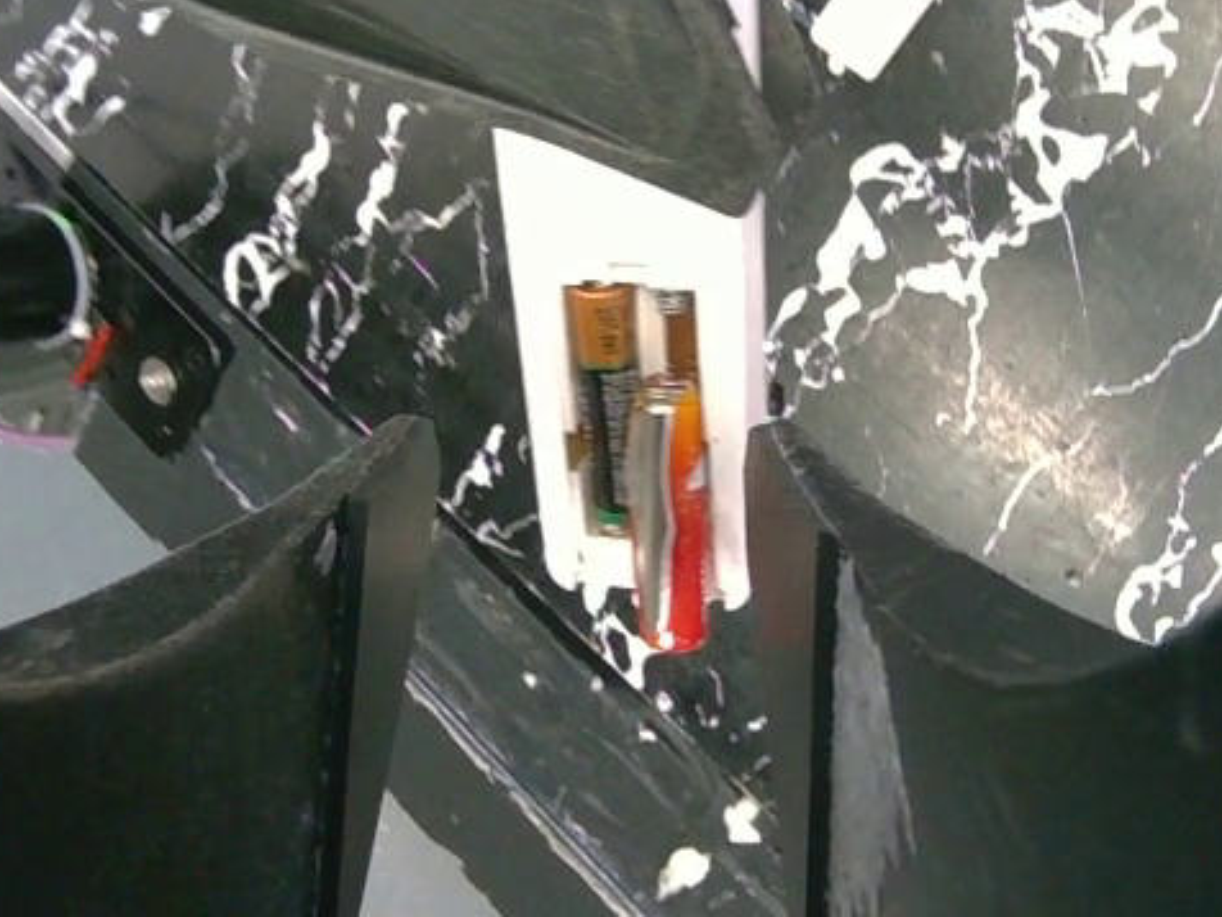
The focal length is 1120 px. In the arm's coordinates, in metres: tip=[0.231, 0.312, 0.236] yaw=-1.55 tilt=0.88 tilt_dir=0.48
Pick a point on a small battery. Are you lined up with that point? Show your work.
Small battery: at (596, 301)
Spot straight below the gripper: (655, 414)
Error right in the picture ≈ -0.008 m
Error up in the picture ≈ 0.017 m
Picture right, in the arm's axes = (cos(yaw), sin(yaw)) = (cos(-1.55), sin(-1.55)) = (0.021, -1.000)
Picture up, in the arm's axes = (-sin(yaw), cos(yaw)) = (1.000, 0.021)
Move = error right · picture right + error up · picture up = -0.008 · (0.021, -1.000) + 0.017 · (1.000, 0.021) = (0.017, 0.008) m
Target = tip + move = (0.231, 0.312) + (0.017, 0.008) = (0.248, 0.320) m
Distance to move = √(0.017² + 0.008²) = 0.019 m
Lined up (within 0.02 m)? 0.019 < 0.02, so yes
